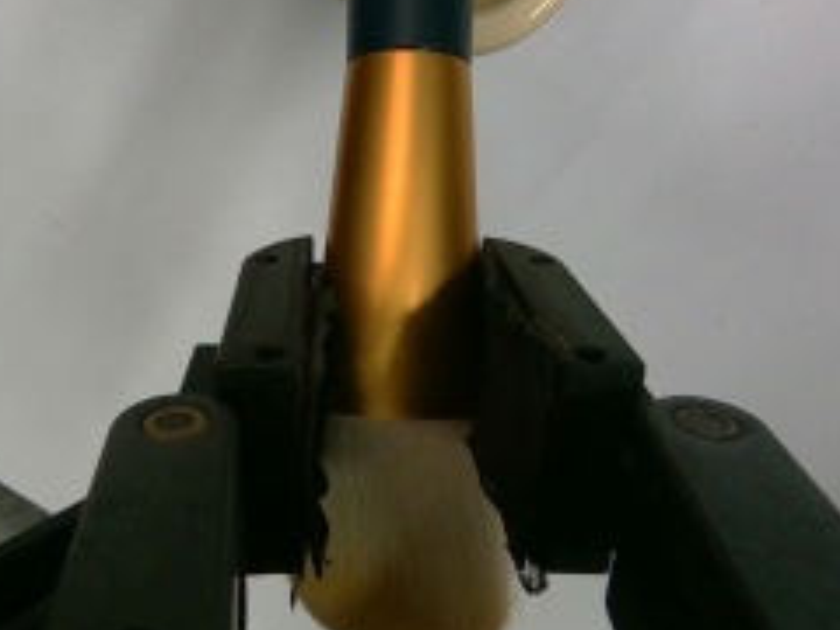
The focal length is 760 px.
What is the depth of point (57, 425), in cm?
30.3
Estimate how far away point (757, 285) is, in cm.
24.0
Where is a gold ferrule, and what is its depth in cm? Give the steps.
Location: (400, 236)
Edge pixels: (402, 50), (402, 418)
Size in the image = 418 - 50 = 368 px
Physical size ≈ 4.7 cm
Distance from the camera = focal length * physical size / size in the image = 760 * 4.7 / 368 = 9.7 cm
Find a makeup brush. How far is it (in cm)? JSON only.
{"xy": [411, 593], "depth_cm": 9.2}
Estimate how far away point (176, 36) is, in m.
0.240
